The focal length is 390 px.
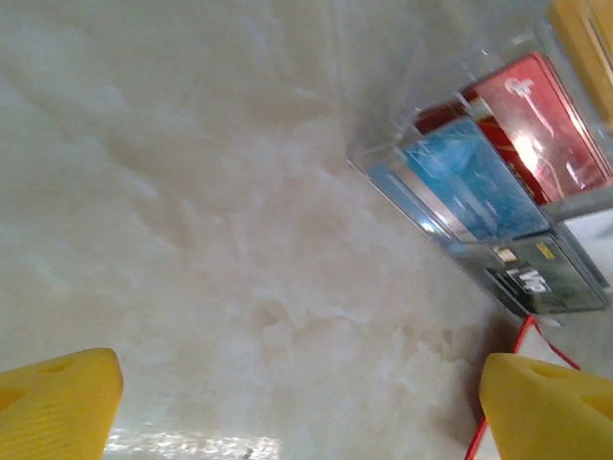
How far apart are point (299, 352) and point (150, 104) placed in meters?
0.132

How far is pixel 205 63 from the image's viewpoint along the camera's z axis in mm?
158

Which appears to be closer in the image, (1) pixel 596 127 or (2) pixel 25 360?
(2) pixel 25 360

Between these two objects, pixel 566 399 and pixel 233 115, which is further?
pixel 233 115

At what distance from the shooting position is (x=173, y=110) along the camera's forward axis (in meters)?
0.153

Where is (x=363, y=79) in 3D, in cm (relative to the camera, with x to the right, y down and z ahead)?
(2.9, -7.8, 20.0)

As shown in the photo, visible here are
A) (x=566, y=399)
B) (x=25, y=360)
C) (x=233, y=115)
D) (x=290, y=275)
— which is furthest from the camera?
(x=290, y=275)

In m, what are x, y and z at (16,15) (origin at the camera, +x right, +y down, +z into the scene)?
(-0.096, -0.071, 0.125)

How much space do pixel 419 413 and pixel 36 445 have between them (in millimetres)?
229

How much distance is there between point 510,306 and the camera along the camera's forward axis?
275mm

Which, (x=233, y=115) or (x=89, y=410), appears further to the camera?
(x=233, y=115)

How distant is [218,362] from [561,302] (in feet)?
0.734

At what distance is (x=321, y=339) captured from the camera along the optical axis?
20.0 cm

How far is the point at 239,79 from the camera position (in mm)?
166

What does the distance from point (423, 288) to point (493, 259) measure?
46mm

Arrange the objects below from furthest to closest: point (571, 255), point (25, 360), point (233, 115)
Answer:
point (571, 255)
point (233, 115)
point (25, 360)

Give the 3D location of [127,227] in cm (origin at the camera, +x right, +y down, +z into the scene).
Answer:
(-6.9, -0.1, 14.8)

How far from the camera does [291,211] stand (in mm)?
185

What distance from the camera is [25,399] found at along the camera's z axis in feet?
0.213

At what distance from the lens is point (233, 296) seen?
0.568 feet

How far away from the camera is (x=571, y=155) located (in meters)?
0.181

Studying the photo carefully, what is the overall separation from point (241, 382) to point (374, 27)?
189 mm

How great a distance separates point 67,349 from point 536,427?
149mm
